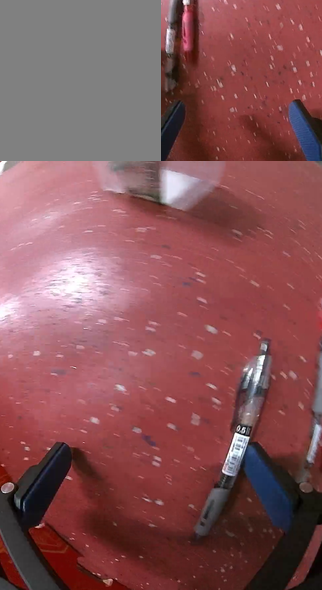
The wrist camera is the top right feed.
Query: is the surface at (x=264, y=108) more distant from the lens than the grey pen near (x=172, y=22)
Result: Yep.
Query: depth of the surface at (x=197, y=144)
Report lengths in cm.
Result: 25 centimetres.
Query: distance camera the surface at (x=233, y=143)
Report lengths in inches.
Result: 9 inches.
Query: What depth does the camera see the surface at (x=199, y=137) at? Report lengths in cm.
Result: 24 centimetres.
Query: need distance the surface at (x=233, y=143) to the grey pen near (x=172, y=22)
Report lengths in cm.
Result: 18 centimetres.
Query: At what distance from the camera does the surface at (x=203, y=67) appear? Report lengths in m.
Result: 0.21 metres.
